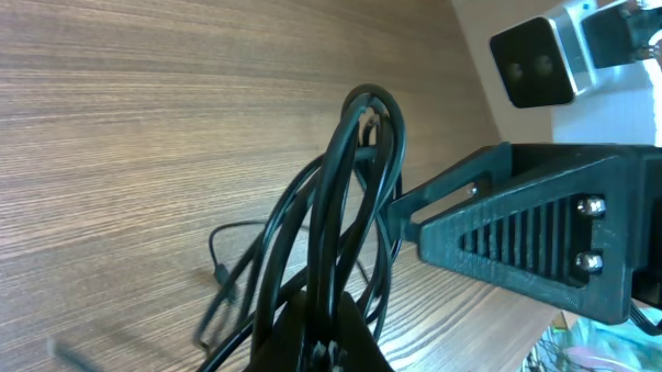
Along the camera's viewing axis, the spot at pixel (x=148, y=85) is 0.353 m out.
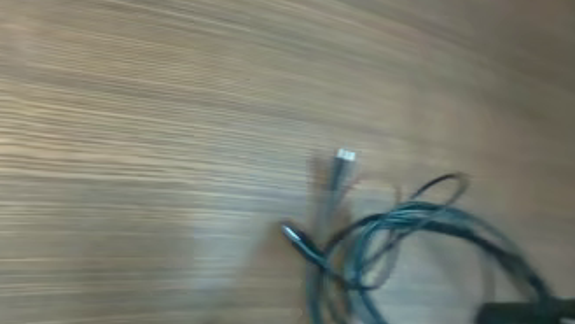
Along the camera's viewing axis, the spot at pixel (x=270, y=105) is 0.406 m out.
